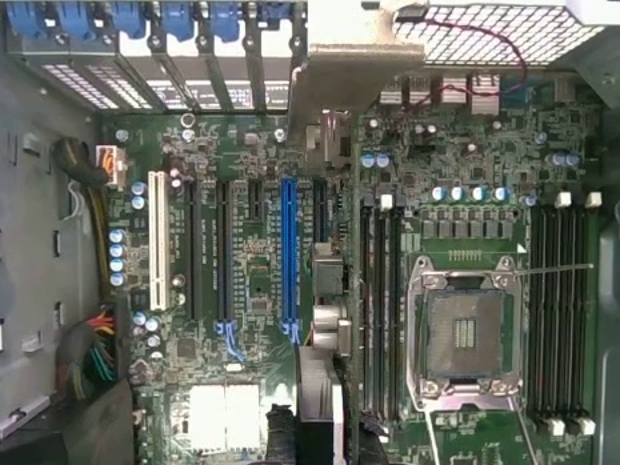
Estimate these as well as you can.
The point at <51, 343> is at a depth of 261 millimeters.
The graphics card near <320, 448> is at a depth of 123 millimeters.
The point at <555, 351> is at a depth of 344 millimeters.
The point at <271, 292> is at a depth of 336 millimeters.
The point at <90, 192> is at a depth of 313 millimeters.
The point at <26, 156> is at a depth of 242 millimeters.
